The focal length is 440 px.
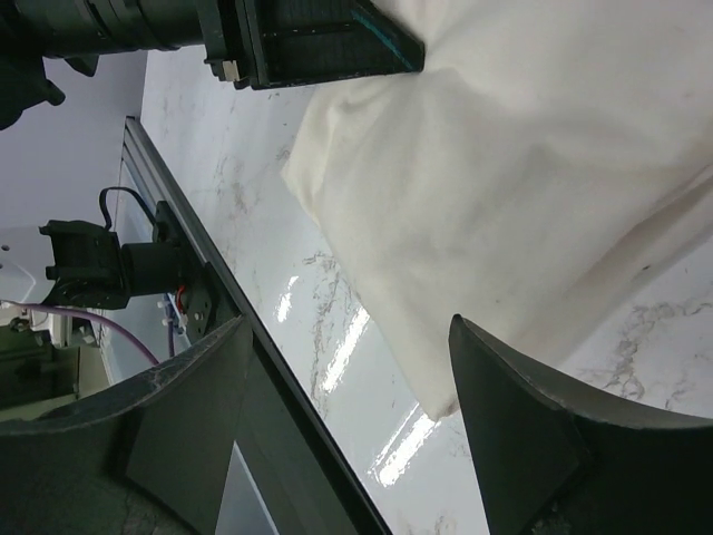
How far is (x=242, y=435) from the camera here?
1.483 ft

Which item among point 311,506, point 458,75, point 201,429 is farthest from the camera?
point 311,506

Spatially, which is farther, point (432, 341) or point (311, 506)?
point (311, 506)

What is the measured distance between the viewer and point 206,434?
0.348 ft

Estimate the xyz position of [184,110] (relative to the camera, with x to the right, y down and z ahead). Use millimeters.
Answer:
(-200, -185, 509)

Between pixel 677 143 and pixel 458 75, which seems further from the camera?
pixel 458 75

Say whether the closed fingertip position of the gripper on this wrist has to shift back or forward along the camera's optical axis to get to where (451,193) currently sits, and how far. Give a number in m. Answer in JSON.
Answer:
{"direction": "forward", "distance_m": 0.059}

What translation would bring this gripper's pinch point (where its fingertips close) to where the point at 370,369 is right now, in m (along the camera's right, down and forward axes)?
(0.013, 0.048, 0.148)

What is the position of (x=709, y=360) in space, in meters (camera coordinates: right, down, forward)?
(0.128, 0.033, 0.156)

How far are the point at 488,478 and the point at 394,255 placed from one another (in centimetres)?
14.4

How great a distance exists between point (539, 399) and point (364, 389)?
0.761 ft

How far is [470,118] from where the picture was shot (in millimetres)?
202

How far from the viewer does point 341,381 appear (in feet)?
1.061

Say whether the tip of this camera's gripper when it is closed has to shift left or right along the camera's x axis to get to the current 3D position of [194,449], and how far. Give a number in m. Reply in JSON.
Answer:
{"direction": "left", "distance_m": 0.034}

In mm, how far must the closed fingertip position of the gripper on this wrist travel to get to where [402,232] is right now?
97

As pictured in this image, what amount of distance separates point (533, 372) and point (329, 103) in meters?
0.224

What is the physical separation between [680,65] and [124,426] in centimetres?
20.1

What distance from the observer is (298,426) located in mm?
374

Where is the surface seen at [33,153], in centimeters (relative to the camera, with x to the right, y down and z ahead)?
(-48.4, -17.4, 65.0)

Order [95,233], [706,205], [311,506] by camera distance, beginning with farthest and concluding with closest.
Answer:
[95,233] > [311,506] > [706,205]

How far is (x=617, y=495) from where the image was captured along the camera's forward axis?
0.191ft

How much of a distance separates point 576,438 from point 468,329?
0.065 metres

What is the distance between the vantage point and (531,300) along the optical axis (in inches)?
7.43

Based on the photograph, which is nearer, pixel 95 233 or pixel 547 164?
pixel 547 164

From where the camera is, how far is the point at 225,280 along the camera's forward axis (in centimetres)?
46.6

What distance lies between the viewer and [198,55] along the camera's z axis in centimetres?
46.5
